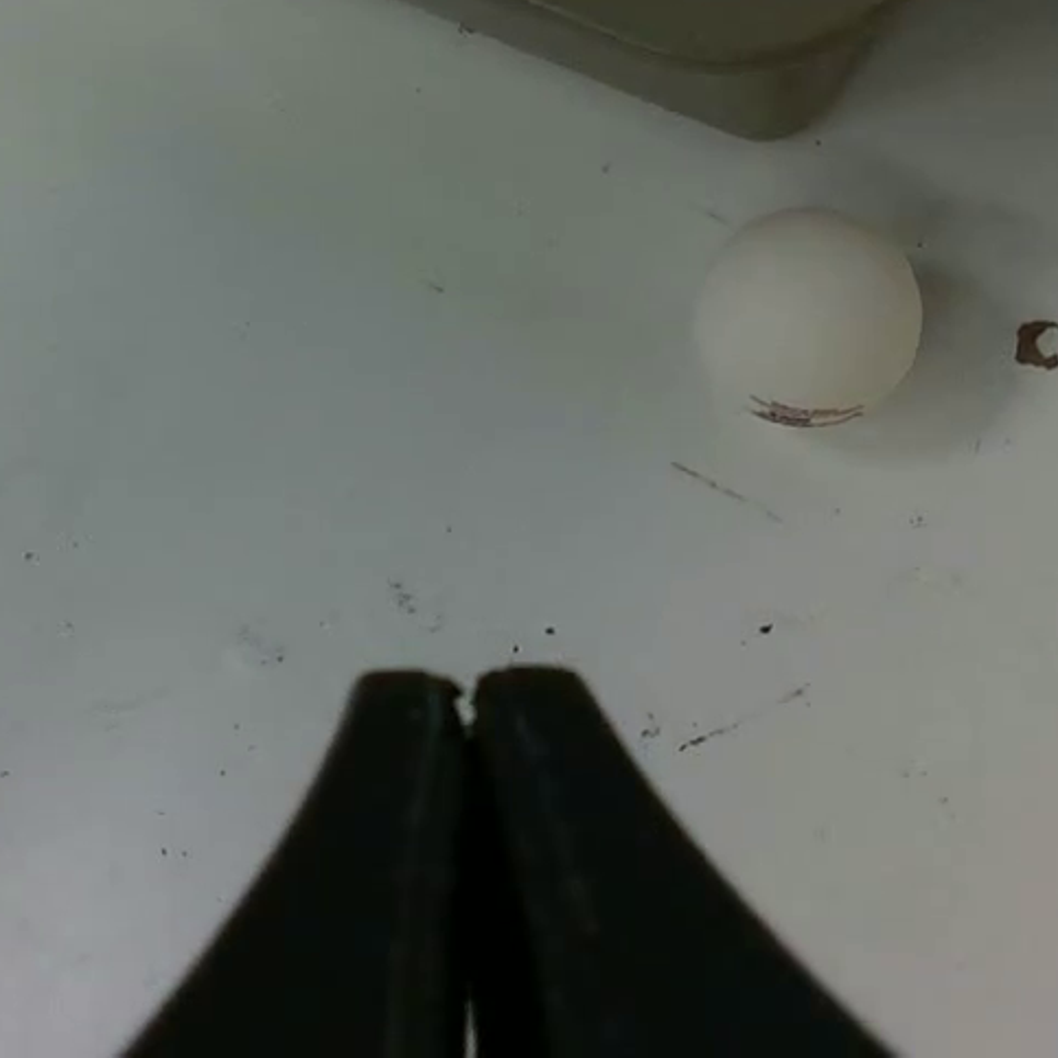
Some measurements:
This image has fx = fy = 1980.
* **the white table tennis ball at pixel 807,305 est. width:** 3.9 cm.
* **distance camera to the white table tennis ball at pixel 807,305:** 34.6 cm.
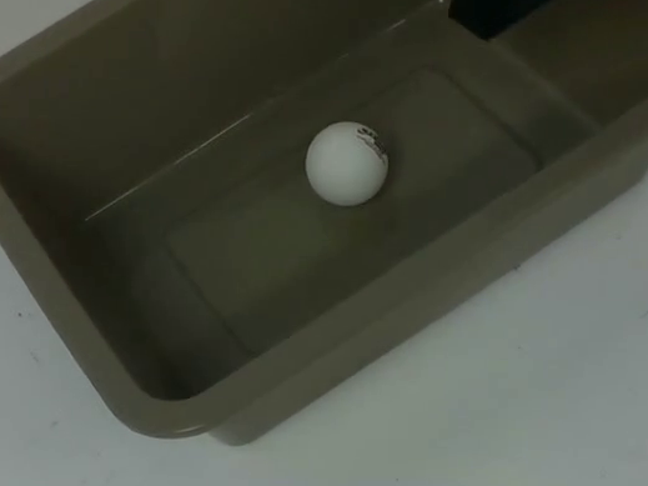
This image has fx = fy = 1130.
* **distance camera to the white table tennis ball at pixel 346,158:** 53.1 cm.
